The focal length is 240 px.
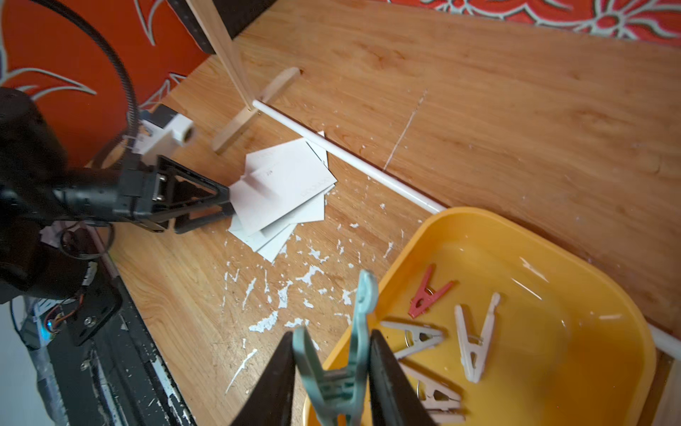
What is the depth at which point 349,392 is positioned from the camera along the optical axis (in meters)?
0.084

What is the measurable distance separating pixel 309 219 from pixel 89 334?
1.102ft

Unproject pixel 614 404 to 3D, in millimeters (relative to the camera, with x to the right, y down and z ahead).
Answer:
(189, 123, 160)

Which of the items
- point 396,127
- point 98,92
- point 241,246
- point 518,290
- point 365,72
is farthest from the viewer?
point 98,92

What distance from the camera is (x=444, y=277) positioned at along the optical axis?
0.853 feet

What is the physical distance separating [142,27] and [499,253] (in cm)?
78.5

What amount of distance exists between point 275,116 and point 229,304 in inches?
11.50

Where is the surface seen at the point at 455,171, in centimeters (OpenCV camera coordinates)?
(16.3, -4.5, 31.6)

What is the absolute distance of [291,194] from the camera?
0.359 m

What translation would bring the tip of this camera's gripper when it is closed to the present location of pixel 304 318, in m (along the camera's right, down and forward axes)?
(-0.034, 0.070, 0.182)

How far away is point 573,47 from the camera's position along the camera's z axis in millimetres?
360

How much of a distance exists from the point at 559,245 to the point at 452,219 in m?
0.127

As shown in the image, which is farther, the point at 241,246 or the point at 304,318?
the point at 241,246

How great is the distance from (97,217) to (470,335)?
415 mm

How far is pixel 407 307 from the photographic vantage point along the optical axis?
0.254m

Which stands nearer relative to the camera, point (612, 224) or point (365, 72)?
point (612, 224)

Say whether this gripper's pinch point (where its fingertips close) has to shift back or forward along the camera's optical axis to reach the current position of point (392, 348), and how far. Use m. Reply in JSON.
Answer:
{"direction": "forward", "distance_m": 0.147}

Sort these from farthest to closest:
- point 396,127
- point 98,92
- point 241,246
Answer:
point 98,92, point 396,127, point 241,246

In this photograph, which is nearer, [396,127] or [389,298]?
[389,298]

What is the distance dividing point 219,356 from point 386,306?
8.03 inches

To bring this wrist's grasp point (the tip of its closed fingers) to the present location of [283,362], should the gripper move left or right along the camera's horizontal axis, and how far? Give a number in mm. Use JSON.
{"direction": "left", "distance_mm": 17}

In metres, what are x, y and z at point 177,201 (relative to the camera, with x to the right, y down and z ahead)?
(-0.186, -0.007, 0.285)

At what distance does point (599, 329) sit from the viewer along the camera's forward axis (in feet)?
0.623

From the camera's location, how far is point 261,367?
0.266 m

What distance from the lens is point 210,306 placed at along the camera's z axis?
311mm

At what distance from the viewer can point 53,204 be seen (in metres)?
0.251

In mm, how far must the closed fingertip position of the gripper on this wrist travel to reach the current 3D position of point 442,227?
186
